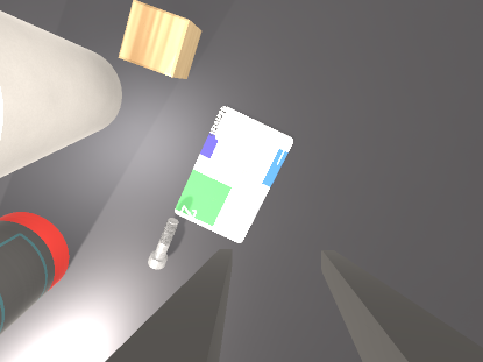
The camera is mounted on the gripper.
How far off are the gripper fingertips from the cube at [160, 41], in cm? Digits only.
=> 12.4
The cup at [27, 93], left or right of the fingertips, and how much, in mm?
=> 91 left
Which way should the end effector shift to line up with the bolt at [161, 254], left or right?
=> left
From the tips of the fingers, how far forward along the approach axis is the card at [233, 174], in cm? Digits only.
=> 8.8
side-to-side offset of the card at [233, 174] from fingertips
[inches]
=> 0.9 left
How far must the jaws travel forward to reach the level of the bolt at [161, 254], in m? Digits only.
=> 0.091
